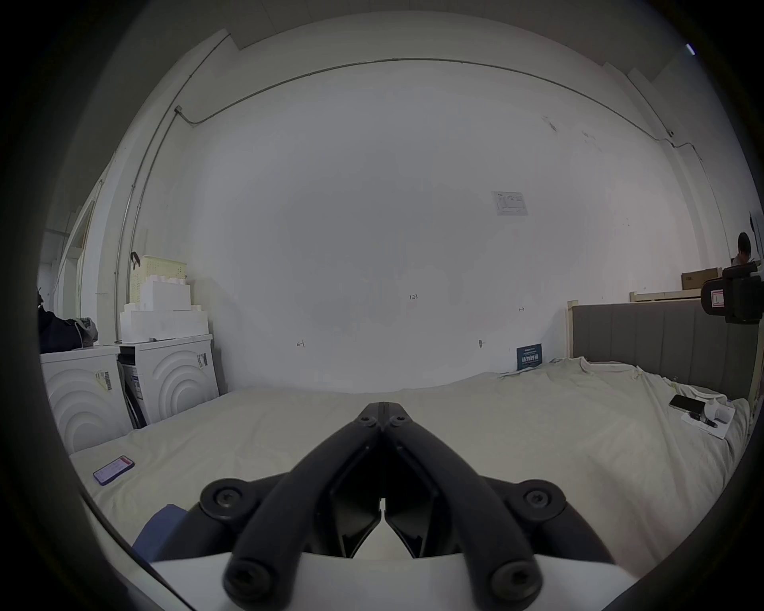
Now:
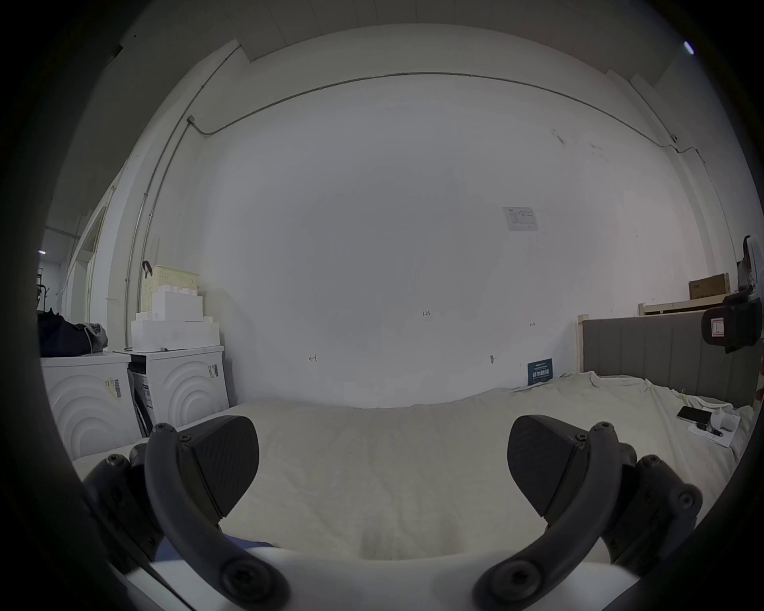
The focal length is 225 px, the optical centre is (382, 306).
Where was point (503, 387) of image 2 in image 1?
[492, 372]
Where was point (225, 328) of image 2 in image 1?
[214, 317]
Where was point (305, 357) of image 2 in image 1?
[293, 342]
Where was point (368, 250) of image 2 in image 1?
[354, 234]
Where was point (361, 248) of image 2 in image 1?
[347, 232]
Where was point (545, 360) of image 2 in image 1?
[535, 346]
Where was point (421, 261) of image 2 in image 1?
[409, 244]
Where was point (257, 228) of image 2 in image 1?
[244, 214]
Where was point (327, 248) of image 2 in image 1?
[314, 233]
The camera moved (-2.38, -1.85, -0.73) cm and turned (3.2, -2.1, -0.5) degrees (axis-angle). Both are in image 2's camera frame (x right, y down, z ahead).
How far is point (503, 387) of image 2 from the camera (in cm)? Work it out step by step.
Match in image 1: (492, 372)
Lens distortion: too large to triangulate
Depth ≈ 107.8 cm
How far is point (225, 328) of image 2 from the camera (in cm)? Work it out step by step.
Match in image 1: (214, 317)
Lens distortion: too large to triangulate
Depth ≈ 130.2 cm
